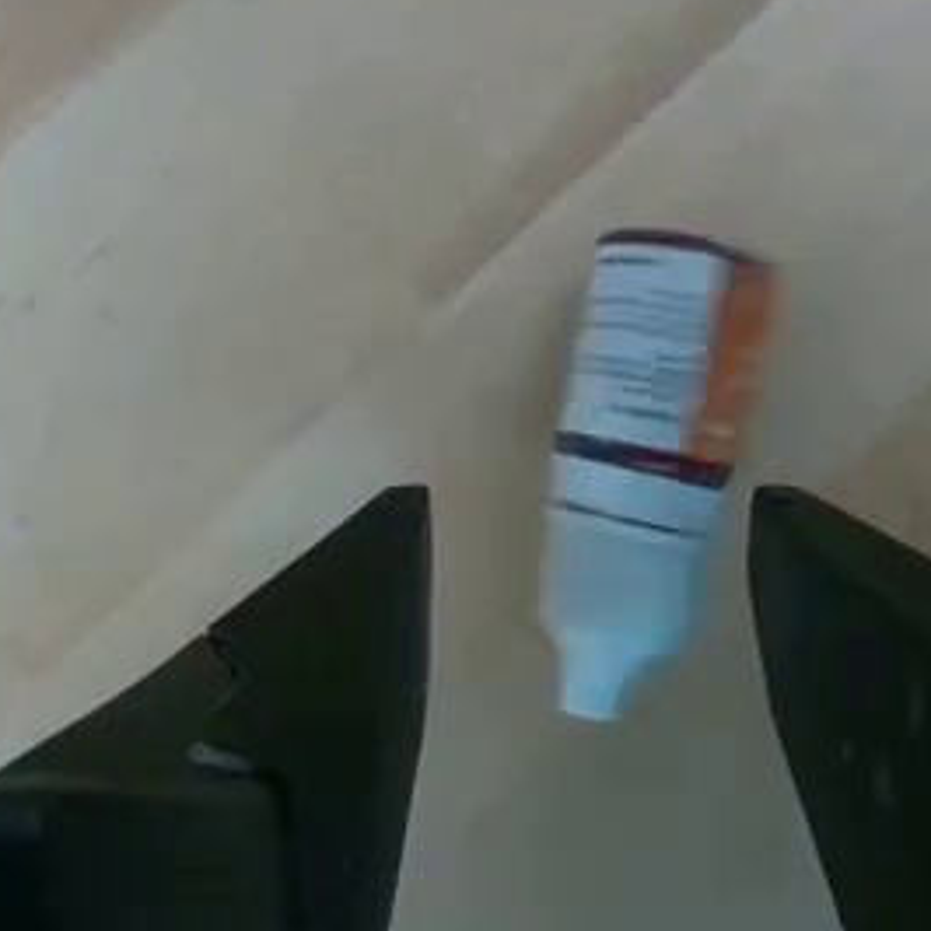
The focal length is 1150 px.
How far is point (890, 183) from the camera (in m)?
0.130
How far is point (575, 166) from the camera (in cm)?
12.9
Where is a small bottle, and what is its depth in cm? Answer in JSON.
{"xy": [663, 383], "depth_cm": 11.1}
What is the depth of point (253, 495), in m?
0.125
